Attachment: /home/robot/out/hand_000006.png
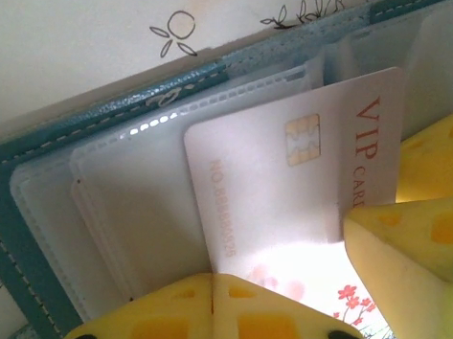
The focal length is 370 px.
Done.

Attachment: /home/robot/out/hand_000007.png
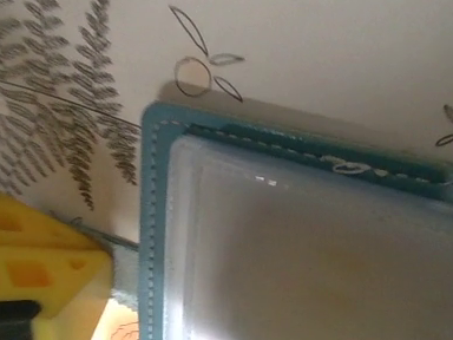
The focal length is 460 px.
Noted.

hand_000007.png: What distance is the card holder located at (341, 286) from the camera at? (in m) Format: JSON {"answer_m": 0.082}
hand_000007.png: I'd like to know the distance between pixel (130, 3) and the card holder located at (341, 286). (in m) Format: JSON {"answer_m": 0.069}
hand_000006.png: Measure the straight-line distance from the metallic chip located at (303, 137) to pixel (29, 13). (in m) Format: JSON {"answer_m": 0.060}
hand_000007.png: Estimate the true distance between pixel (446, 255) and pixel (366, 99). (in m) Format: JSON {"answer_m": 0.028}
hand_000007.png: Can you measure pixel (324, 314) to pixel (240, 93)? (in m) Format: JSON {"answer_m": 0.044}
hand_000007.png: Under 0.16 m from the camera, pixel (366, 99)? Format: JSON {"answer": true}
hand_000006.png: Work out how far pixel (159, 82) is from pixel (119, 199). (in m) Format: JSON {"answer_m": 0.025}
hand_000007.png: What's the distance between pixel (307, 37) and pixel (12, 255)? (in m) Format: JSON {"answer_m": 0.078}
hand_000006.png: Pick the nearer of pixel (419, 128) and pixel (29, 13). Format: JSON {"answer": "pixel (29, 13)"}
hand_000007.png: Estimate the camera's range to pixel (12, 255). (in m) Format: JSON {"answer_m": 0.101}
